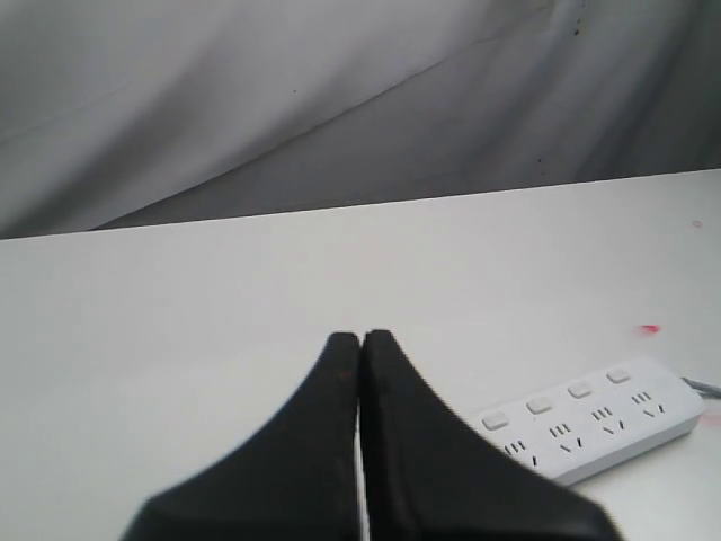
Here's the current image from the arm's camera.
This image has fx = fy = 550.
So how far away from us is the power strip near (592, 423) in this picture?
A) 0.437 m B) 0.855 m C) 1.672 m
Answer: A
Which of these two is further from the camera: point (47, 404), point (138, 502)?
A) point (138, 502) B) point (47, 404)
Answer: B
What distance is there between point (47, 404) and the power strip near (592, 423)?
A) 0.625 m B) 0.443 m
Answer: B
